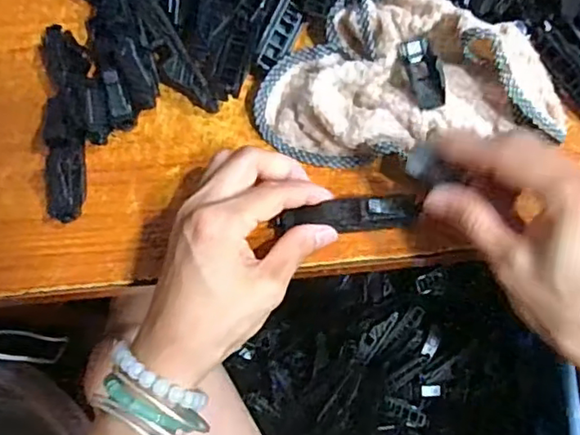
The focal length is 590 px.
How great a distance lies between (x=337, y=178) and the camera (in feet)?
1.136

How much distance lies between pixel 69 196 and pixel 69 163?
19mm

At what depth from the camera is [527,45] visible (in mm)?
334

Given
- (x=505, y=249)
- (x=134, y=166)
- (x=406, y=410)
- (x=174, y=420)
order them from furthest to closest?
(x=406, y=410), (x=134, y=166), (x=174, y=420), (x=505, y=249)

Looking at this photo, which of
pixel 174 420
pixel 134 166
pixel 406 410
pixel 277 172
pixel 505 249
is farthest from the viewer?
pixel 406 410

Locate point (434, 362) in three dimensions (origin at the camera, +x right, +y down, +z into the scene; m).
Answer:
(0.153, 0.153, 0.608)

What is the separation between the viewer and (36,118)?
0.375m

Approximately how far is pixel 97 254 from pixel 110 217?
0.073 feet

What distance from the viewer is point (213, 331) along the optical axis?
28.6cm

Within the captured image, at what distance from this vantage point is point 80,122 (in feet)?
1.172

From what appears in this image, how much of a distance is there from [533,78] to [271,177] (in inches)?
6.54

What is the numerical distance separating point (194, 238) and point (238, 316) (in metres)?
0.044

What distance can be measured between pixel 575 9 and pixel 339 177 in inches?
6.91

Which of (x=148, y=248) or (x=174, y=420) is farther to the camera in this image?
(x=148, y=248)

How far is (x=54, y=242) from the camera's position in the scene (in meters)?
0.352

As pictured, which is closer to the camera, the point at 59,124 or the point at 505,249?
the point at 505,249

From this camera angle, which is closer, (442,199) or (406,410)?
(442,199)

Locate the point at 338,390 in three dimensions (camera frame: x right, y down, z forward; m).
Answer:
(0.051, 0.180, 0.609)

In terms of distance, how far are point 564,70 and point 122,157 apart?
0.269m

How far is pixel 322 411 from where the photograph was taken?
0.604 m

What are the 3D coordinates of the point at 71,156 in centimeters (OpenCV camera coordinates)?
(-12.5, -3.5, 35.5)

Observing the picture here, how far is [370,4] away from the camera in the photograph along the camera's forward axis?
1.111 feet

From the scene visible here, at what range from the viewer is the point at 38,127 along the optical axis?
1.223ft
